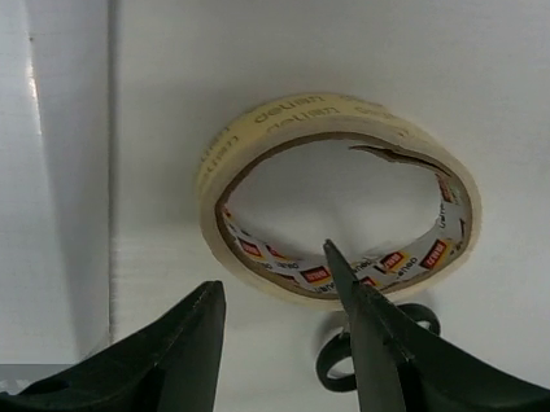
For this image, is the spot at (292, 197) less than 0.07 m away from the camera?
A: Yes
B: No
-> B
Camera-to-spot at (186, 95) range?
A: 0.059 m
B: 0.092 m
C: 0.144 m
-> C
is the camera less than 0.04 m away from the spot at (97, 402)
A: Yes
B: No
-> B
